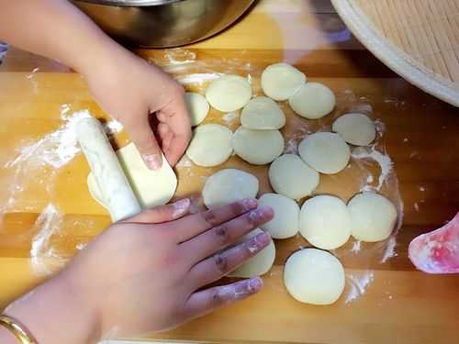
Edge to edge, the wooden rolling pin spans 2.5 cm.
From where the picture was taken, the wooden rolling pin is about 70.6 cm away.
